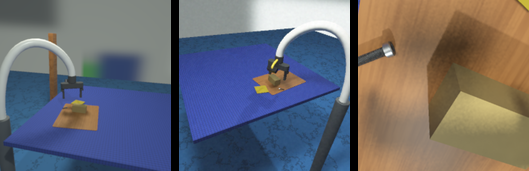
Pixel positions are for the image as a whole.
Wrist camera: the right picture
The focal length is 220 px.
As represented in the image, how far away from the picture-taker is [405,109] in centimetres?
21.7

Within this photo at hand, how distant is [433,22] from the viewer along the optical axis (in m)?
0.175

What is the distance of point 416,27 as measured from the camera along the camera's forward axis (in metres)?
0.176

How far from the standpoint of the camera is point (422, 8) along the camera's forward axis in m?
0.169

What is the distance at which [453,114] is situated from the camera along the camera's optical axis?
0.167 m

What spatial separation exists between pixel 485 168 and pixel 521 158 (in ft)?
0.278

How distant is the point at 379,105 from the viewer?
21.3 centimetres

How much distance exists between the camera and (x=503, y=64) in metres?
0.200

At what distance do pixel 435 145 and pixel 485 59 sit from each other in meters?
0.113

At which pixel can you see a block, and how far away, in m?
(488, 118), 0.172 m

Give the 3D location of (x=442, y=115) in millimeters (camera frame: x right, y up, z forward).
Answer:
(-1, -23, 171)

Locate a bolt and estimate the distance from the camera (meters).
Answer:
[374, 55], 0.174 meters

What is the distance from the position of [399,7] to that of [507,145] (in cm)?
14.1

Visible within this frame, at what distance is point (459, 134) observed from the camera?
0.586ft

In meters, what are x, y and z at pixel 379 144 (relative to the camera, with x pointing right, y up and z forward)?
(-0.070, -0.065, 0.240)
